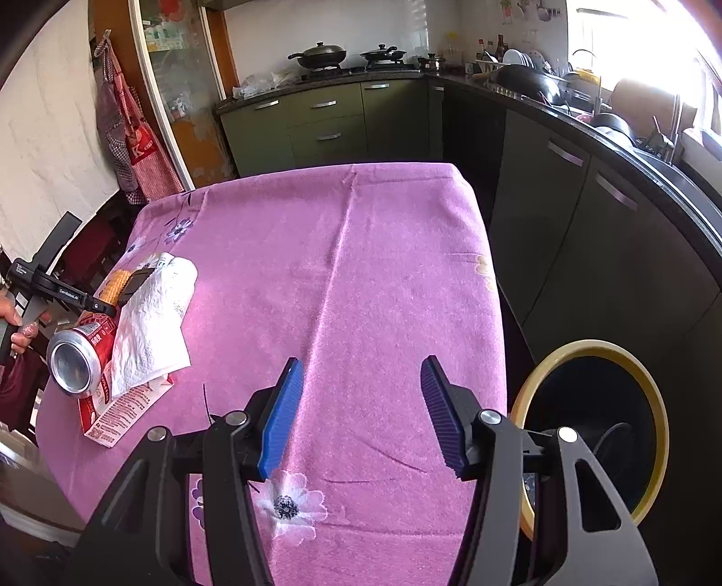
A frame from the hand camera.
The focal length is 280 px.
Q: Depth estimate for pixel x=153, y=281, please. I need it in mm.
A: 223
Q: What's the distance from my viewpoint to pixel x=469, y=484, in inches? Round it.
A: 5
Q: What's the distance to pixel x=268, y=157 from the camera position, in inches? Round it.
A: 60
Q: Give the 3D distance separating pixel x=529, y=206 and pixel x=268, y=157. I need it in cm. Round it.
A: 149
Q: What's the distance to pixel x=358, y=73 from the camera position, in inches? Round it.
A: 48
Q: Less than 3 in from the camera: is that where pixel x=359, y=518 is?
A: No
